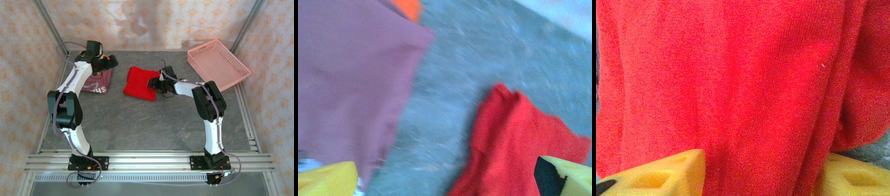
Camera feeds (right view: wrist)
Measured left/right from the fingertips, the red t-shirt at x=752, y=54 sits 0.1 cm left.
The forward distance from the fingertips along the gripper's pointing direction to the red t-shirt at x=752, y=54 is 1.4 cm.
